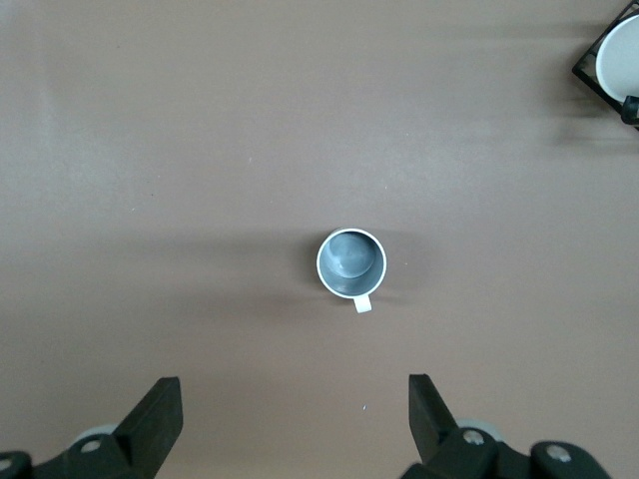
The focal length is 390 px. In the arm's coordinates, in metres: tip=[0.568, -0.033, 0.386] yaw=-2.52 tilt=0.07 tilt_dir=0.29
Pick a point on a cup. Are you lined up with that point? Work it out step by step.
Cup: at (351, 256)
Going straight down, the gripper lands at: (329, 257)
Error right in the image ≈ 0.031 m
Error up in the image ≈ 0.001 m
Image right, in the arm's axes = (cos(yaw), sin(yaw)) = (cos(-2.52), sin(-2.52)) = (-0.813, -0.582)
Image up, in the arm's axes = (-sin(yaw), cos(yaw)) = (0.582, -0.813)
Move = error right · image right + error up · image up = 0.031 · (-0.813, -0.582) + 0.001 · (0.582, -0.813) = (-0.025, -0.019) m
Target = tip + move = (0.568, -0.033) + (-0.025, -0.019) = (0.543, -0.052) m
Length of the move = √((-0.025)² + (-0.019)²) = 0.031 m
Lined up (within 0.02 m)? 0.031 ≥ 0.02, so no
